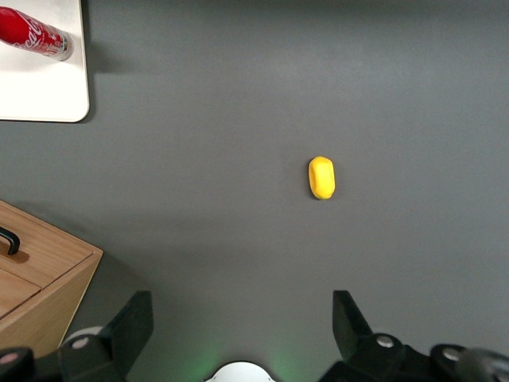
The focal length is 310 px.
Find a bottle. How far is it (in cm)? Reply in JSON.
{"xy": [24, 32], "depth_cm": 44.7}
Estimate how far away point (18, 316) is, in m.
0.418
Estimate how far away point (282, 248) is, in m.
0.643
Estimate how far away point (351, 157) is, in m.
0.602
